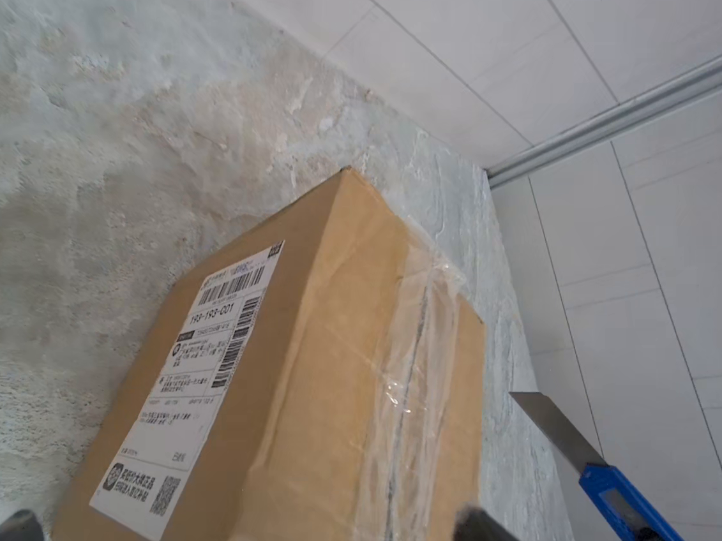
[request] The white shipping label @ (185, 396) from the surface at (719, 202), distance?
[reply] Around 0.804 meters
[request] What depth would a depth sensor at the camera report for the surface at (593, 336)?
[reply] Around 0.800 meters
[request] Of the white shipping label @ (185, 396) and the blue utility knife @ (636, 509), which one is farther from the camera?
[reply] The blue utility knife
[request] Range to the surface at (689, 298)?
[reply] Around 0.745 meters
